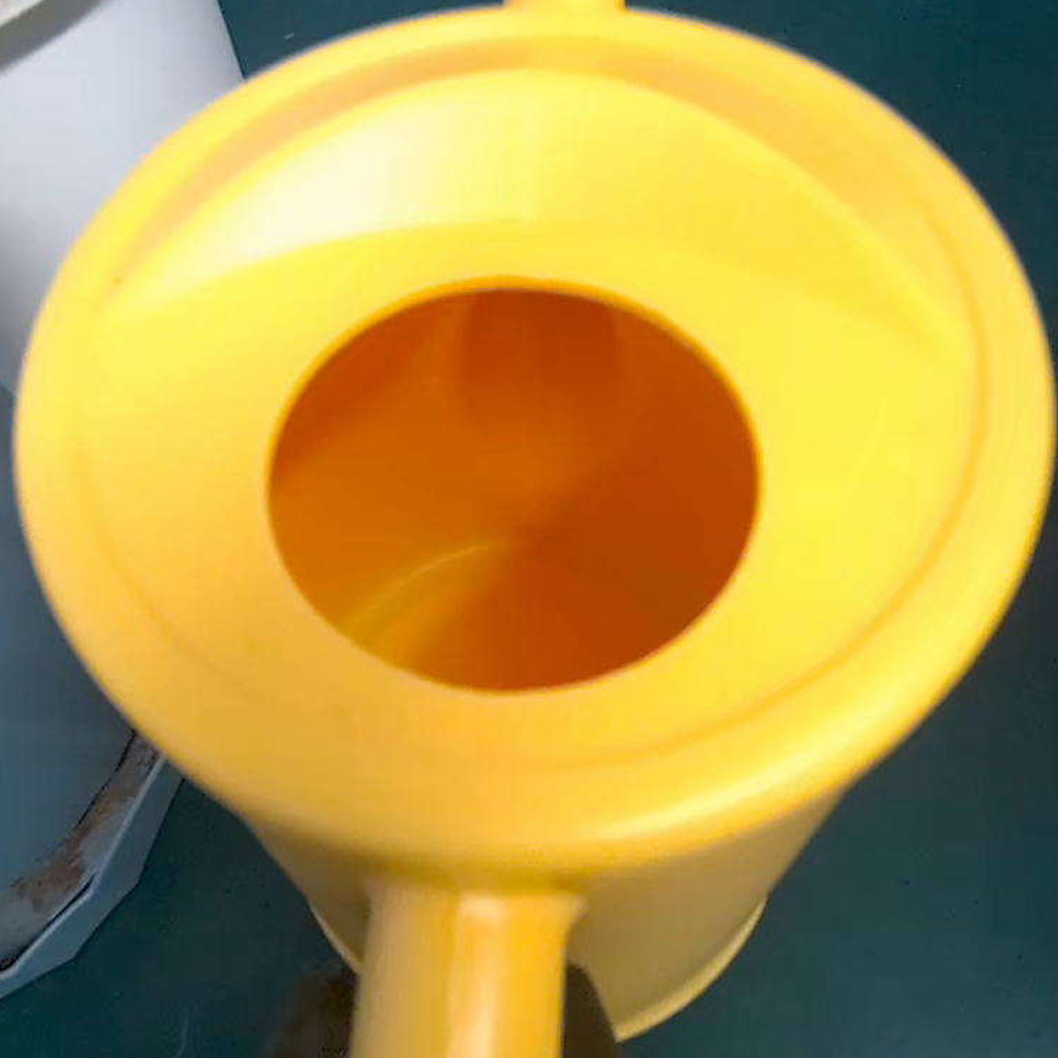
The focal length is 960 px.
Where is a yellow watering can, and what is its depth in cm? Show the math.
Location: (595, 245)
Endpoints: (138, 169), (885, 754)
Apparent size = √((885 − 138)² + (754 − 169)²) = 949 px
True size ≈ 8.3 cm
Distance = focal length × true size / apparent size = 960 × 8.3 / 949 = 8.4 cm
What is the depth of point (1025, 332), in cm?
8.0
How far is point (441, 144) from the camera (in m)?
0.098
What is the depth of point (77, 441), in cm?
8.2
